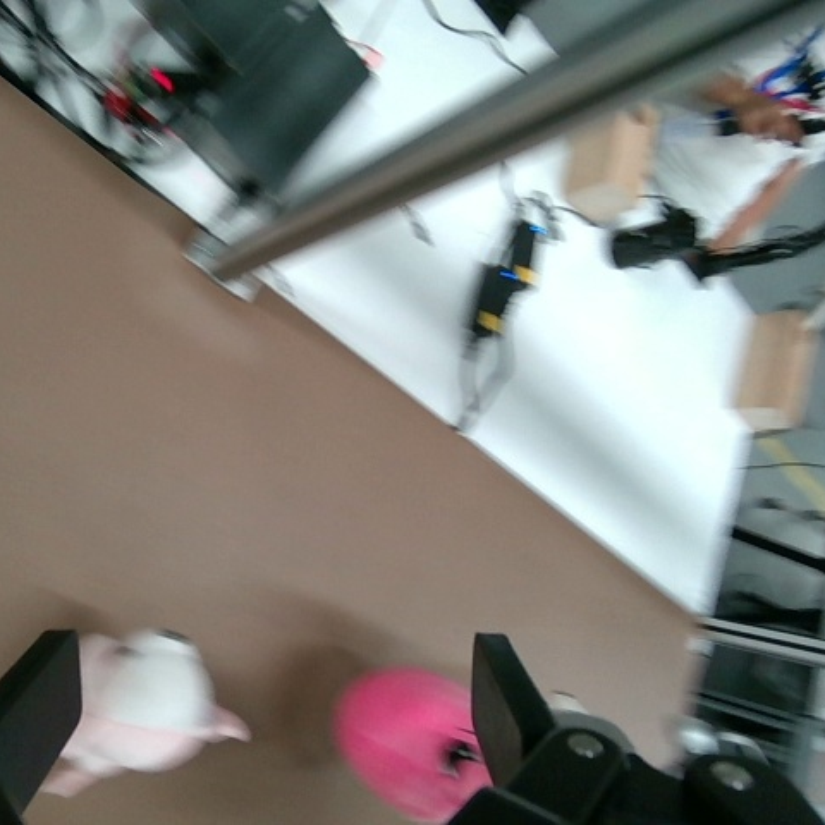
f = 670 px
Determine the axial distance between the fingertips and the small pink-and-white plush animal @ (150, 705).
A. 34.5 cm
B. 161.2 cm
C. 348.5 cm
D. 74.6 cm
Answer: A
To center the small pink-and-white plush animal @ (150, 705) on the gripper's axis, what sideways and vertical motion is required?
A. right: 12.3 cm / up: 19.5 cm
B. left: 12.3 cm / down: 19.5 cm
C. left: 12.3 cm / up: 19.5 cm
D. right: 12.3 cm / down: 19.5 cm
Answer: B
